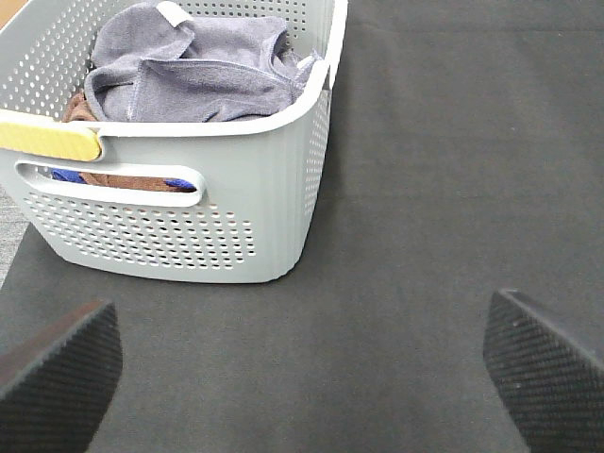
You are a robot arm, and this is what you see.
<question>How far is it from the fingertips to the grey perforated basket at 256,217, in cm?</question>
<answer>20.7 cm</answer>
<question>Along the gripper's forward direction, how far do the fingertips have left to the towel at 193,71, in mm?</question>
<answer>347 mm</answer>
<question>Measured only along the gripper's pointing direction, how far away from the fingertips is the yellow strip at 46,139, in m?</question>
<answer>0.157 m</answer>
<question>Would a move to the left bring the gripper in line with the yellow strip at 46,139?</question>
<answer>yes</answer>
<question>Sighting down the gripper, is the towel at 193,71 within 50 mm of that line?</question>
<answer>no</answer>
